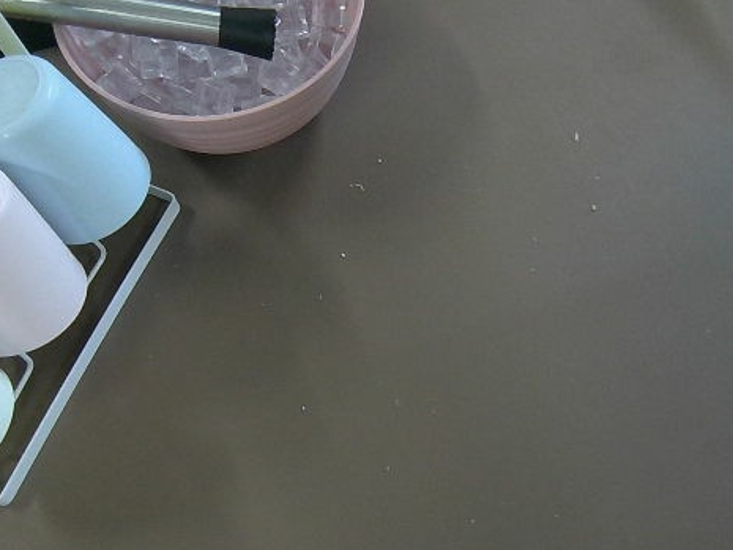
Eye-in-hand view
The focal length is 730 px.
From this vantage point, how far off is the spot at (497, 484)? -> About 445 mm
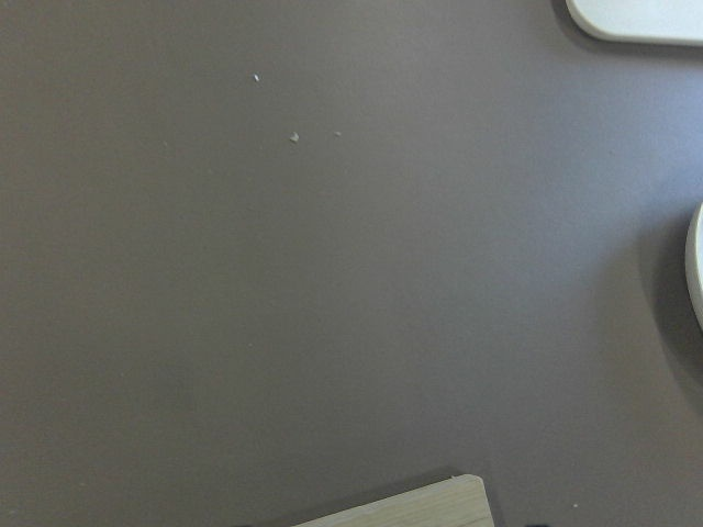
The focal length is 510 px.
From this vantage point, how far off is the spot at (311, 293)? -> About 303 mm
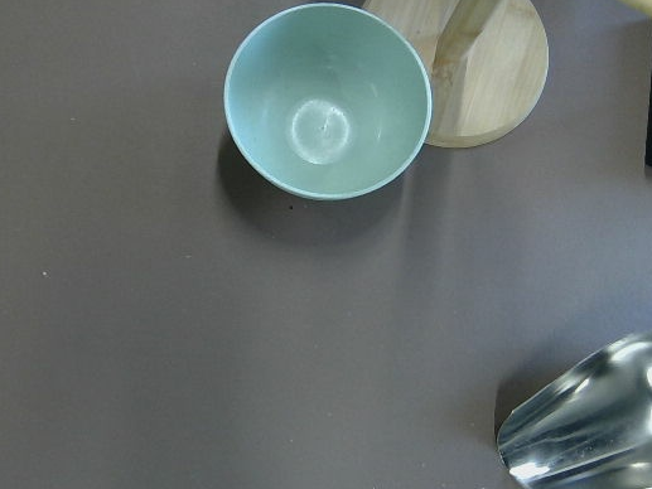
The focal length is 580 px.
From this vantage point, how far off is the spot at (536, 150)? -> About 445 mm
